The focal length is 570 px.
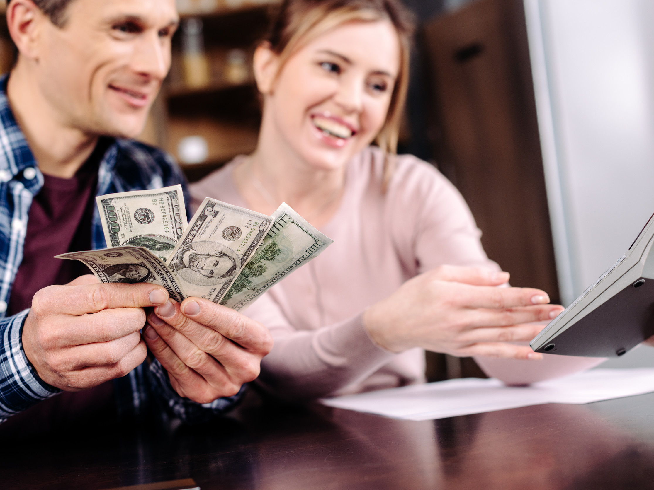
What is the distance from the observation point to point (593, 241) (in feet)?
7.86

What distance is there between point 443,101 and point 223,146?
1.28m

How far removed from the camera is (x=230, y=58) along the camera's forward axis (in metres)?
3.26

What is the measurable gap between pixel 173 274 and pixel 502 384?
2.39 feet

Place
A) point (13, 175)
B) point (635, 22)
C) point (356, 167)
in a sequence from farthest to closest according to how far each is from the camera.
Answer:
point (635, 22), point (356, 167), point (13, 175)

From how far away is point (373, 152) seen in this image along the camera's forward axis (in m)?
1.66

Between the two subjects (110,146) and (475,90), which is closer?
(110,146)

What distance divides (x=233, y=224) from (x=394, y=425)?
37 cm

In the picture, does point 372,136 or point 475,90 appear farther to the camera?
point 475,90

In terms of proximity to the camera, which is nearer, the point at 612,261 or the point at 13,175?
the point at 13,175

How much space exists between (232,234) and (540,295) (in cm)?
50

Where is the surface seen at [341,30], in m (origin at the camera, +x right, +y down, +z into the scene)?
(0.04, -0.51, 1.34)

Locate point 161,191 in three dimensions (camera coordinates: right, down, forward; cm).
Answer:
(-21, -7, 73)

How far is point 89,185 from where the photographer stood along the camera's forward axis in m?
1.27

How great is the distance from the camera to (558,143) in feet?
8.14

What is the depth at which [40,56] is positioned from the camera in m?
1.18

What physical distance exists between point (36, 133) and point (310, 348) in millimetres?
753

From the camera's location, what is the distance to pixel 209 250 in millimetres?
741

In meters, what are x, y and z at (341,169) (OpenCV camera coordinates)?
(0.04, -0.20, 1.53)

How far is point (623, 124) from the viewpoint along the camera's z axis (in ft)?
7.82

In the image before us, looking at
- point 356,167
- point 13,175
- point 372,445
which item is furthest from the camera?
point 356,167

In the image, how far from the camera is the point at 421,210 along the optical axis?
141 centimetres

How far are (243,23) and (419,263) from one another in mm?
2297
